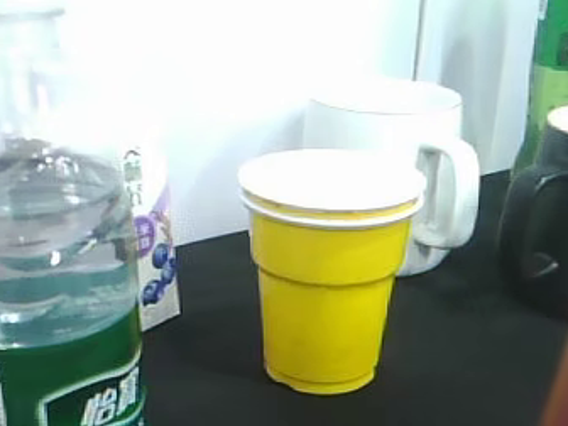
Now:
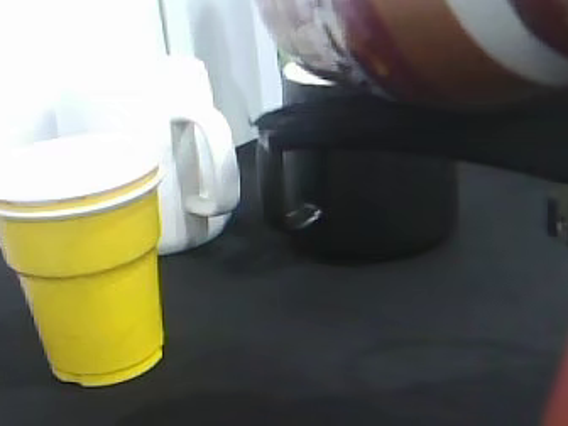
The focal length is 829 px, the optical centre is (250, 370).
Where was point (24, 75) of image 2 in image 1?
[279, 79]
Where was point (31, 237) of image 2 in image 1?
[284, 239]
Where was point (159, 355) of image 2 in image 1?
[372, 376]
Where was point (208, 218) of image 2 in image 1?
[431, 249]
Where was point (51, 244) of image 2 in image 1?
[304, 250]
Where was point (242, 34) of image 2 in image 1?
[489, 71]
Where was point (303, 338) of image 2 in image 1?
[521, 391]
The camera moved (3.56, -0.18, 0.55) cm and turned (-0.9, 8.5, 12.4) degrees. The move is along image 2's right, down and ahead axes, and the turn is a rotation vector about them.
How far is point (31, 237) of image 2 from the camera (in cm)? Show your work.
Match in image 1: (284, 239)
Lens distortion: small
Corrected for the turn = (284, 239) rotated by (0.9, -8.5, -12.4) degrees = (131, 234)
Shift in x = 131 - 31 = 100 px
Pixels from centre = 131 - 250 = -119 px
Depth = (focal length · move right - pixels from centre · move ahead) / shift = (829 · 3.56 - (-119) · 0.55) / 100 = (2951.24 - (-65.45)) / 100 = 3016.69 / 100 = 30.2 cm
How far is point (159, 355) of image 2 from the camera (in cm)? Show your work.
Match in image 1: (372, 376)
Lens distortion: small
Corrected for the turn = (372, 376) rotated by (0.9, -8.5, -12.4) degrees = (246, 350)
Shift in x = 246 - 159 = 87 px
Pixels from centre = 246 - 250 = -4 px
Depth = (focal length · move right - pixels from centre · move ahead) / shift = (829 · 3.56 - (-4) · 0.55) / 87 = (2951.24 - (-2.2)) / 87 = 2953.44 / 87 = 33.9 cm
